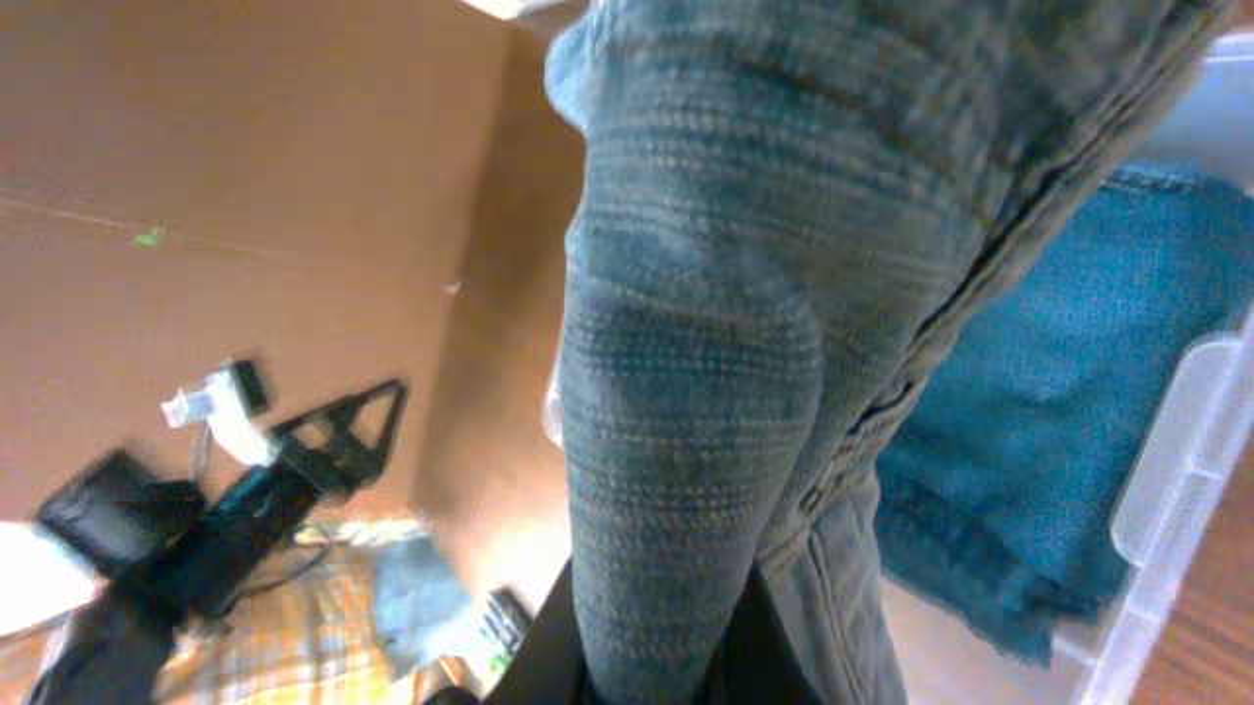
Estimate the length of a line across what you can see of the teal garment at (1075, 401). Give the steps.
Physical span: about 21.6 cm
Opposite edges: (946, 606), (1217, 180)
Span in the image = sqrt((1217 - 946)^2 + (606 - 180)^2) = 505 px
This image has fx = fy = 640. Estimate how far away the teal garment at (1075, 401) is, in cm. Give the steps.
Depth = focal length * physical span / span in the image = 640 * 21.6 / 505 = 27.4 cm
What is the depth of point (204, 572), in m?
0.426
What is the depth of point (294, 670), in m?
1.069
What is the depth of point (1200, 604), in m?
0.297
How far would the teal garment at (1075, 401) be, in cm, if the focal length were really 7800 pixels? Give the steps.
Depth = focal length * physical span / span in the image = 7800 * 21.6 / 505 = 333.6 cm
